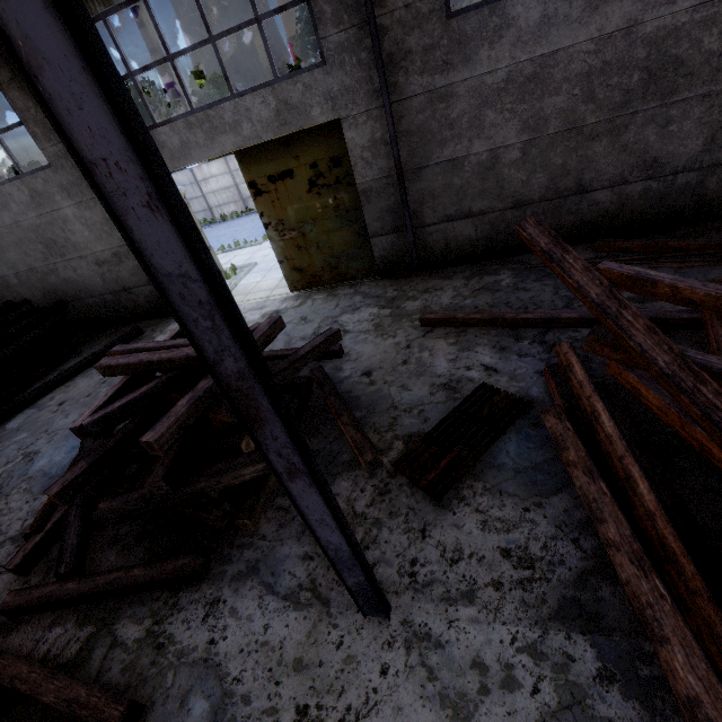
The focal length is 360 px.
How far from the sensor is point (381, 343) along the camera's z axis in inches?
292

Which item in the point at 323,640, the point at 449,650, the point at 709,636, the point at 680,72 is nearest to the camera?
the point at 709,636

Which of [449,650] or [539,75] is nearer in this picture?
[449,650]

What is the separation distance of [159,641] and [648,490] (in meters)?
5.16

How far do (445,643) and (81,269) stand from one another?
1400 centimetres

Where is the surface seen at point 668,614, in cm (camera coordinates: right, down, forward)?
(208, 172, 245)

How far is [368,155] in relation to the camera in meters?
8.25

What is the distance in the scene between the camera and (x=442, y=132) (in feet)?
25.4

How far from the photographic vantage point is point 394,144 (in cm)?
783

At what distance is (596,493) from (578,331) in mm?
3585

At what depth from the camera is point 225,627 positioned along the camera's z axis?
12.4 feet

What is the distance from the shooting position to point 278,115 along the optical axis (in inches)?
318

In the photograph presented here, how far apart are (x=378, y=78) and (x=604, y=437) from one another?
7797 mm

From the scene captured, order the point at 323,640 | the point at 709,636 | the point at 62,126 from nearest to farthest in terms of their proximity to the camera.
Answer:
the point at 62,126
the point at 709,636
the point at 323,640

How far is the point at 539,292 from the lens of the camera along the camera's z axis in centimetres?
739

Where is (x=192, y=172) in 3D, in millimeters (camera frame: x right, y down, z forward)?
(-12030, -13479, 25750)

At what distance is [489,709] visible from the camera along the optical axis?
2799 mm

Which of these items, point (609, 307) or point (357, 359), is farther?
point (357, 359)

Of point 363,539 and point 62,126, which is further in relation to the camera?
point 363,539

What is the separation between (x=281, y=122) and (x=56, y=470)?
28.0 feet

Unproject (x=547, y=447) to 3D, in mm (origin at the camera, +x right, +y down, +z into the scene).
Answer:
(2323, 1074, 4492)

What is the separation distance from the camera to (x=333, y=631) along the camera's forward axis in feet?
11.5

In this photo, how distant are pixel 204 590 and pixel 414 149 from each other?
28.9 ft
